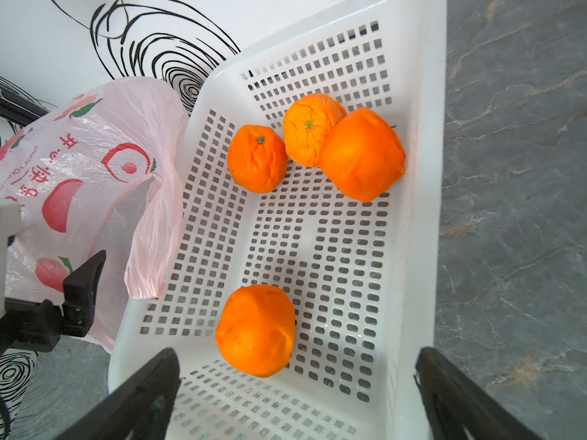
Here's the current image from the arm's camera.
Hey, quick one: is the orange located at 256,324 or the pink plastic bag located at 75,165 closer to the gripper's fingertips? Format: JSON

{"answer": "orange"}

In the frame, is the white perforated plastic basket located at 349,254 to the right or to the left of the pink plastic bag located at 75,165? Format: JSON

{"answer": "right"}

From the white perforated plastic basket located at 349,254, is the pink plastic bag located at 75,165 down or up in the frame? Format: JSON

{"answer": "up"}

